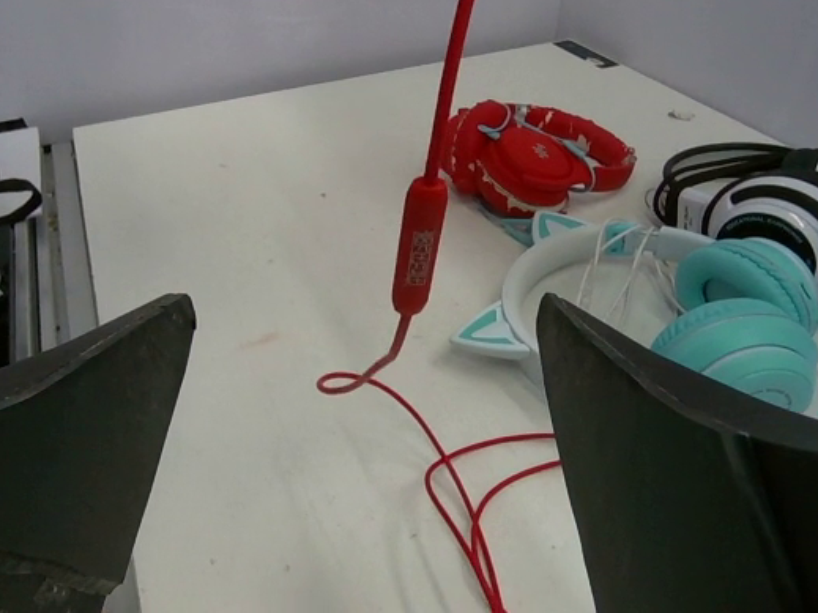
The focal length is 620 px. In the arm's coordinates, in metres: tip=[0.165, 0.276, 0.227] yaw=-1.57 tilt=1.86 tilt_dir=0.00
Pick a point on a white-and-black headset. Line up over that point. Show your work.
White-and-black headset: at (803, 199)
Where the gripper would land: below the image
Error right in the image ~ 0.285 m
Error up in the image ~ 0.244 m
Image right, in the arm's axes = (cos(yaw), sin(yaw)) = (cos(-1.57), sin(-1.57)) = (0.001, -1.000)
Image up, in the arm's axes = (-sin(yaw), cos(yaw)) = (1.000, 0.001)
Move = error right * image right + error up * image up = 0.285 * (0.001, -1.000) + 0.244 * (1.000, 0.001) = (0.244, -0.285) m
New position = tip + move = (0.165, 0.276) + (0.244, -0.285) = (0.409, -0.009) m
Distance to move = sqrt(0.244**2 + (-0.285)**2) = 0.375 m
Already lined up (within 0.02 m)? 0.375 >= 0.02, so no
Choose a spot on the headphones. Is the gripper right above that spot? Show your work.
Headphones: at (519, 156)
Where the gripper would land: below the image
Error right in the image ~ 0.116 m
Error up in the image ~ 0.359 m
Image right, in the arm's axes = (cos(yaw), sin(yaw)) = (cos(-1.57), sin(-1.57)) = (0.001, -1.000)
Image up, in the arm's axes = (-sin(yaw), cos(yaw)) = (1.000, 0.001)
Move = error right * image right + error up * image up = 0.116 * (0.001, -1.000) + 0.359 * (1.000, 0.001) = (0.359, -0.116) m
New position = tip + move = (0.165, 0.276) + (0.359, -0.116) = (0.524, 0.160) m
Distance to move = sqrt(0.359**2 + (-0.116)**2) = 0.377 m
Lined up (within 0.02 m)? 0.377 >= 0.02, so no
